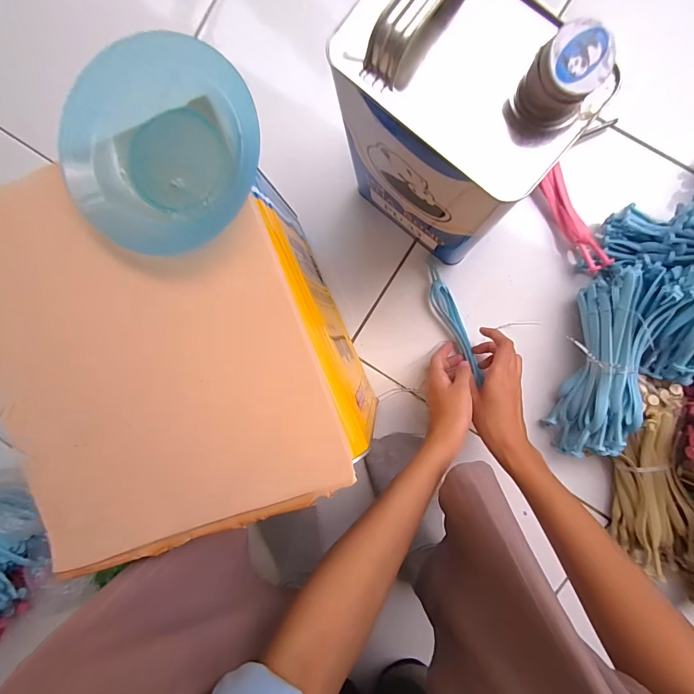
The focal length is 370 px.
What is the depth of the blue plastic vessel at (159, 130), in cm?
24.0
